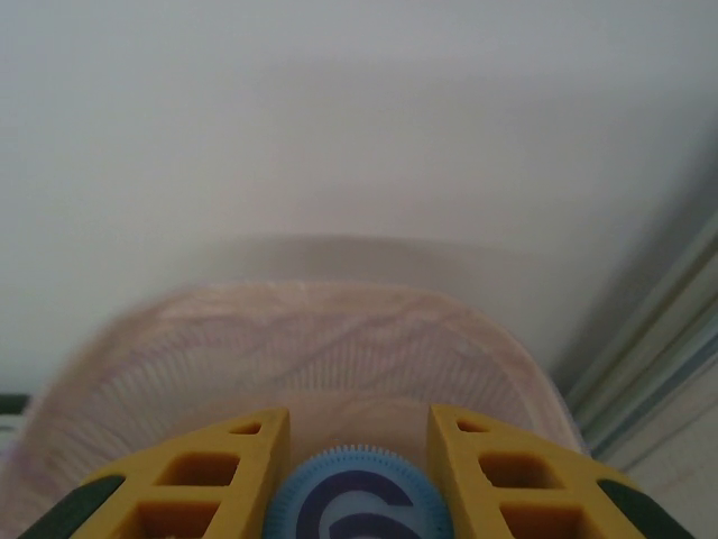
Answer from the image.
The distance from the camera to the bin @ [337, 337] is 26.7 centimetres.
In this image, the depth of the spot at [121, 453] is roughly 24.4 centimetres.
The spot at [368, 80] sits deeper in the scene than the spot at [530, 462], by 21.8 centimetres.
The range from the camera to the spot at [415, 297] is 25.3 centimetres.
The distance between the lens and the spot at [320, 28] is 26.3 centimetres.
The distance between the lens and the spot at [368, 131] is 31.1 centimetres.
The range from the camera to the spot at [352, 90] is 29.0 centimetres.
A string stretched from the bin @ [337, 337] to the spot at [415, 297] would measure 5.4 centimetres.
